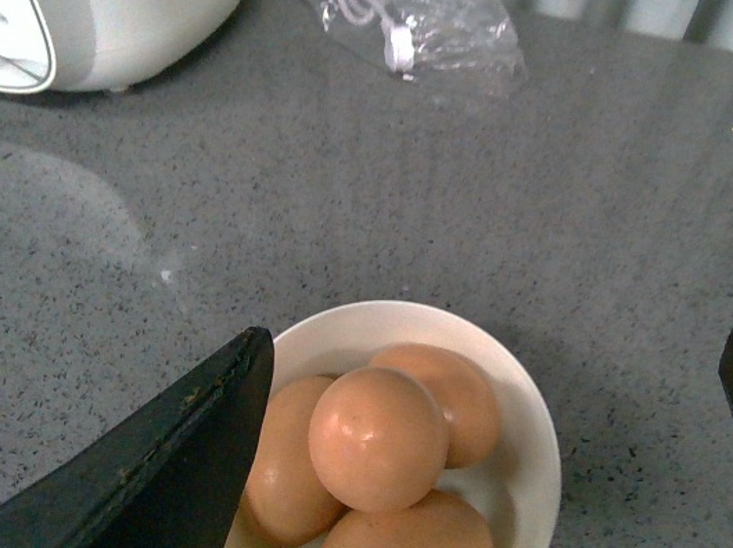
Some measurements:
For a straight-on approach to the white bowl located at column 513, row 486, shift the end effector 0.017 meters right and 0.117 meters down.
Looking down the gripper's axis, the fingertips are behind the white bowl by 0.051 meters.
